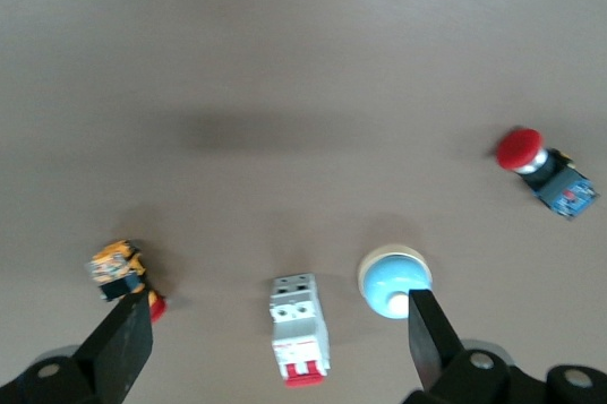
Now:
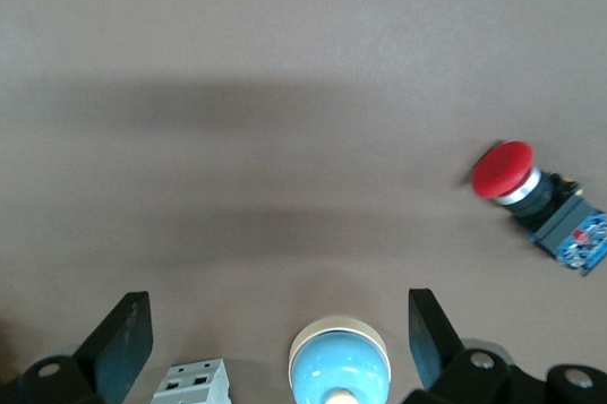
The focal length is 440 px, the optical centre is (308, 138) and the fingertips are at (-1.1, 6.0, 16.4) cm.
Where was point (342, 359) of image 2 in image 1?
[399, 273]
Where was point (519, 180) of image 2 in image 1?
[530, 158]
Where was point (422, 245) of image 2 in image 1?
[456, 197]
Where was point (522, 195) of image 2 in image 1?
[531, 167]
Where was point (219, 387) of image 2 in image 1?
[314, 292]
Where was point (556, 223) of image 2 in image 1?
[553, 185]
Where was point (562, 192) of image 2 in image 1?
[559, 164]
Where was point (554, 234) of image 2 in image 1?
[550, 192]
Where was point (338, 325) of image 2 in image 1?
[394, 251]
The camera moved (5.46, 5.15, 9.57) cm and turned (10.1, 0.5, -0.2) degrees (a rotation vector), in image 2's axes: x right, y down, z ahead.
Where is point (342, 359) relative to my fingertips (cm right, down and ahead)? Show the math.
Same point in image 1: (399, 273)
Lens distortion: small
With the camera's turn undone = (399, 273) rotated by (-10.1, -0.5, 0.2) degrees = (401, 364)
Parallax in x = 401 - 342 = 59 px
Pixels from centre = 401 - 308 = 93 px
Depth = (focal length × move right - pixels from centre × move ahead) / parallax = (440 × 5.46 - 93 × 9.57) / 59 = (2402.4 - 890.01) / 59 = 1512.39 / 59 = 25.6 cm
Right of the camera = (x - centre x) × depth / focal length = (342 - 308) × 25.6 / 440 = 2.0 cm
Down from the camera = (y - centre y) × depth / focal length = (359 - 138) × 25.6 / 440 = 12.9 cm
Offset = (right, down, depth) - fingertips = (2.0, 12.9, 25.6) - (-1.1, 6.0, 16.4) = (3.1, 6.9, 9.2) cm
Between the fingers? no
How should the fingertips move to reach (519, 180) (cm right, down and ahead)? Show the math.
Same point in image 1: (530, 158)
Lens distortion: small
With the camera's turn undone = (530, 158) rotated by (-10.1, -0.5, 0.2) degrees = (530, 238)
Parallax in y = 238 - 180 = 58 px
Pixels from centre = 238 - 138 = 100 px
Depth = (focal length × move down - pixels from centre × move ahead) / parallax = (440 × 5.15 - 100 × 9.57) / 58 = (2266 - 957) / 58 = 1309 / 58 = 22.6 cm
Right of the camera = (x - centre x) × depth / focal length = (519 - 308) × 22.6 / 440 = 10.8 cm
Down from the camera = (y - centre y) × depth / focal length = (180 - 138) × 22.6 / 440 = 2.2 cm
Offset = (right, down, depth) - fingertips = (10.8, 2.2, 22.6) - (-1.1, 6.0, 16.4) = (11.9, -3.8, 6.2) cm
Between the fingers? no
